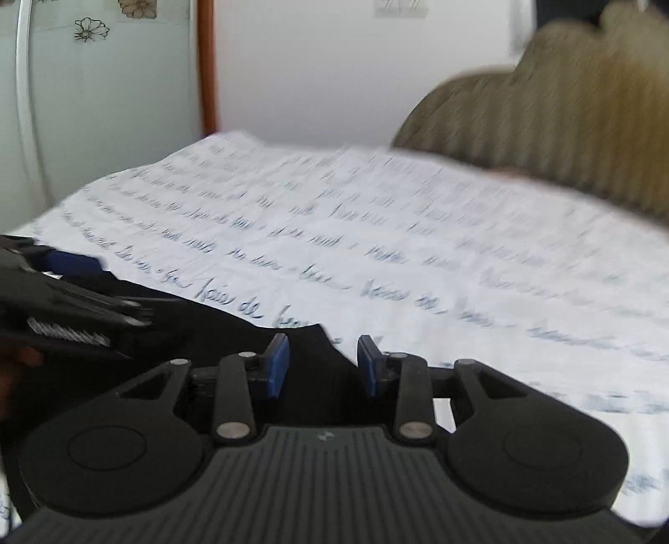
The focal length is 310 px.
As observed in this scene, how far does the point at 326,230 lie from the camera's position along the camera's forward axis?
368 mm

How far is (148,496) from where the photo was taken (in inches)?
1.31

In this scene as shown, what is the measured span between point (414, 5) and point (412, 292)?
98.6 cm

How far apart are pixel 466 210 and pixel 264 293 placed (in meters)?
0.321

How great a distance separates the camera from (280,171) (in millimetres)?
565

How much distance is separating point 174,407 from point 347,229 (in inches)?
12.74

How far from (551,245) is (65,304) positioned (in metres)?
0.481

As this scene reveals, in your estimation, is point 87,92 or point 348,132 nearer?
point 87,92

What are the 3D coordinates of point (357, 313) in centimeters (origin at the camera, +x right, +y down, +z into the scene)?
(2.5, 3.9, 24.5)

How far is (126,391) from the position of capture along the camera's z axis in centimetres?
6.5

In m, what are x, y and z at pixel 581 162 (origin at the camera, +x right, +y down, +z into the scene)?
(0.811, -0.323, 0.697)

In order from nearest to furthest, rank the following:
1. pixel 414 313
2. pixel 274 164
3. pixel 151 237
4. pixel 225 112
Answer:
pixel 414 313
pixel 151 237
pixel 274 164
pixel 225 112

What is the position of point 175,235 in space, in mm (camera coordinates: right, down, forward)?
(-194, -38, 369)

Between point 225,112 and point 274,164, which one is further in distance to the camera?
point 225,112

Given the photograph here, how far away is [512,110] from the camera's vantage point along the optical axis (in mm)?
733

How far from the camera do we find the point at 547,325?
0.219 m

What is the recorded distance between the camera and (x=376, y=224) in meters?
0.380

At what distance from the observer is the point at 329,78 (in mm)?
945

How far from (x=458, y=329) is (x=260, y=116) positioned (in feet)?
3.791

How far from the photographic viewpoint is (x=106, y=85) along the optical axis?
697 millimetres

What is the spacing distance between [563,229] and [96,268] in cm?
58.1

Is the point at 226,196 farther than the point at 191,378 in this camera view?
Yes

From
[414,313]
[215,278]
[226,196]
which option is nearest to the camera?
[414,313]
